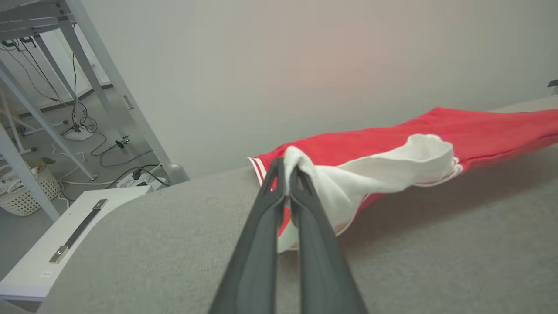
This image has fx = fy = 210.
distance from camera to the point at (368, 260) ... 20cm
real distance the point at (86, 100) to the point at (479, 38) ... 312cm
depth of the point at (43, 78) ... 178cm
nearest pick (the point at (502, 254), the point at (134, 256)) ... the point at (502, 254)
